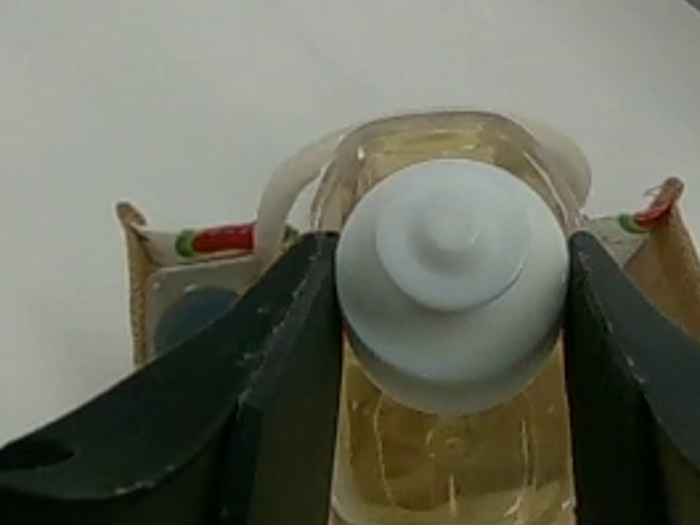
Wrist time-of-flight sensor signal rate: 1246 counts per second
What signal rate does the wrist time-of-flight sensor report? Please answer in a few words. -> 1246 counts per second
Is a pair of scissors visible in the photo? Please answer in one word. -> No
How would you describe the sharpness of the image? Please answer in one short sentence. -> The image is somewhat soft and lacks fine detail.
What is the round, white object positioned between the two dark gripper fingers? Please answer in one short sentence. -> It is the cap of a bottle.
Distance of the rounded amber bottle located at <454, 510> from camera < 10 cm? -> No.
